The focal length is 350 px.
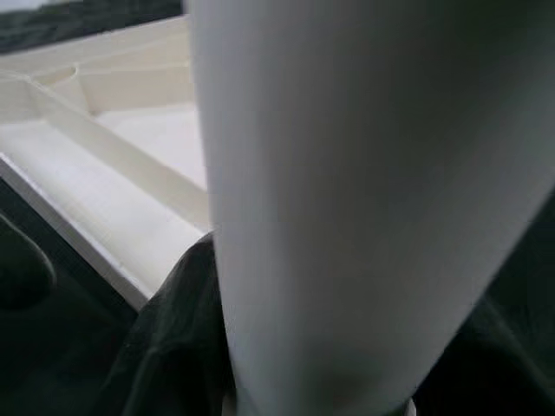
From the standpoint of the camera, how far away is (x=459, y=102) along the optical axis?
0.151 ft

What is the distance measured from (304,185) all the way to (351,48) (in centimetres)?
2.0

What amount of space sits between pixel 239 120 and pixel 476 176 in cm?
3.6

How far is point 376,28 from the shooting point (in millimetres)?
44

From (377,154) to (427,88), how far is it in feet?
0.034

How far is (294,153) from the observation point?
0.053m

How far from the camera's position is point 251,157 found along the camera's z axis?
0.056 m

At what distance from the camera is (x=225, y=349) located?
61 millimetres

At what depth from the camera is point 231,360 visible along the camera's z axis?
2.48 inches

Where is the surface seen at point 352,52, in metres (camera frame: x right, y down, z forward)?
(0.010, -0.019, 0.045)

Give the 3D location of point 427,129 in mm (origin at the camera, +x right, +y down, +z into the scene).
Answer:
(20, -10, 47)

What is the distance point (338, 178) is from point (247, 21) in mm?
25

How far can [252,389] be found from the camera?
2.41 inches

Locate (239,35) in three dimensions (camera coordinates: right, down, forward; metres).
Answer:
(-0.005, -0.024, 0.050)

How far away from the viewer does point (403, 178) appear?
5.1 centimetres

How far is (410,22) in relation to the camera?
0.141 feet

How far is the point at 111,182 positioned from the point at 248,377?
0.553 ft

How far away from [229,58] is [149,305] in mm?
44
